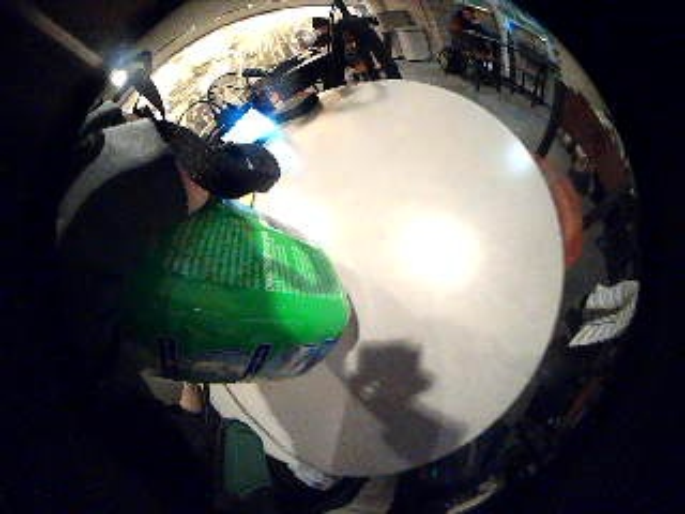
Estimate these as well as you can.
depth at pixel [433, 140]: 15.1 cm
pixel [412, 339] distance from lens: 10.3 cm
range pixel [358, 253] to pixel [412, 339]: 8.2 cm
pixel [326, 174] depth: 19.6 cm
